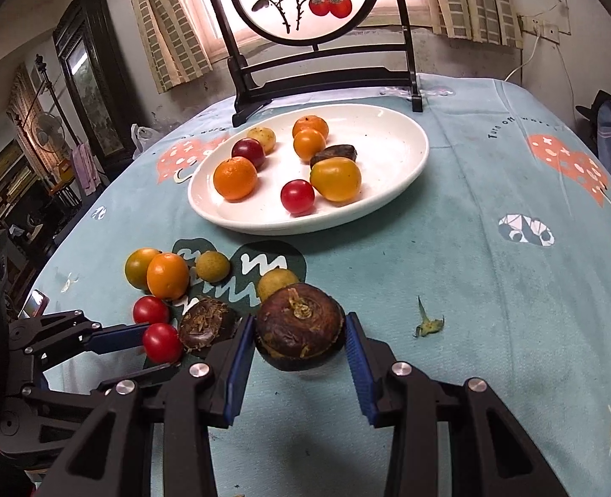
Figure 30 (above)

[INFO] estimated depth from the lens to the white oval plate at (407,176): 18 cm
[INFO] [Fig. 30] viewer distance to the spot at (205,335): 15 cm
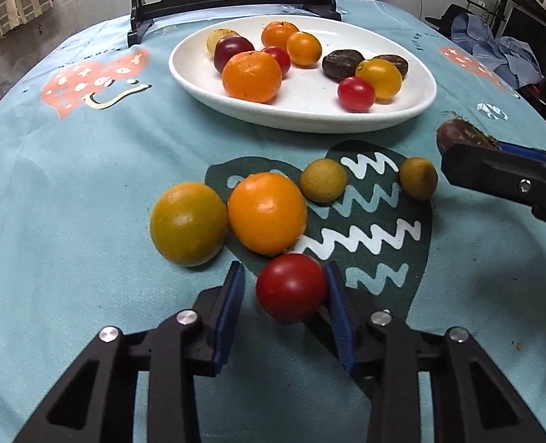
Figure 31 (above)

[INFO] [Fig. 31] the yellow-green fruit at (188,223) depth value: 11 cm
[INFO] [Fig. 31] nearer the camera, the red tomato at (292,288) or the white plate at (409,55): the red tomato
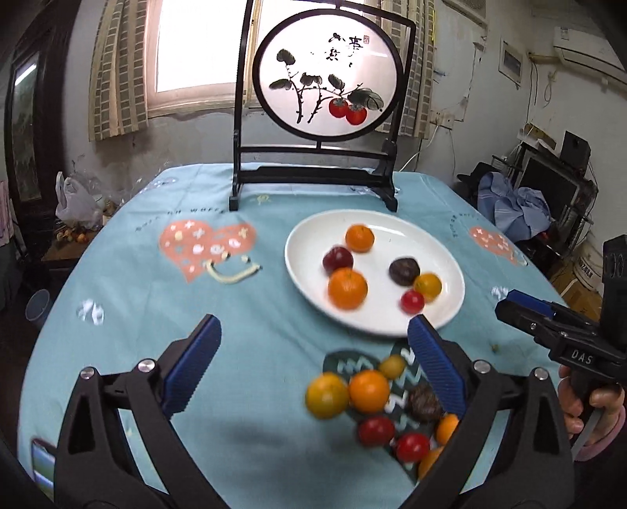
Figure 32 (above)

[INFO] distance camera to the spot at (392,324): 26 cm
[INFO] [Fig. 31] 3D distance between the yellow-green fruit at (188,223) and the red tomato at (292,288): 5 cm
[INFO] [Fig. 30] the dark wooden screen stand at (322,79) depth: 42 cm
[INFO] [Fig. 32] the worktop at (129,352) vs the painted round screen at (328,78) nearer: the worktop
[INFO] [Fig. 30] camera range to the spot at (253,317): 12 cm
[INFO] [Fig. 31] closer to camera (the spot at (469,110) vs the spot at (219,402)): the spot at (219,402)
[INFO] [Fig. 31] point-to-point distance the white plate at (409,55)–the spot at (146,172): 29 cm
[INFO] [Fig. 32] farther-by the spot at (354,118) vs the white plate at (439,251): 8 cm
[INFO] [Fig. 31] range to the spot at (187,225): 11 cm
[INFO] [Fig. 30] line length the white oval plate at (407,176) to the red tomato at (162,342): 21 cm
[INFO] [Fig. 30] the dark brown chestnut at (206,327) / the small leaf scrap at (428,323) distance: 13 cm
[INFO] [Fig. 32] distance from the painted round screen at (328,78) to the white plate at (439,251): 38 cm
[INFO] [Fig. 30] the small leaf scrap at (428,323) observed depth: 13 cm
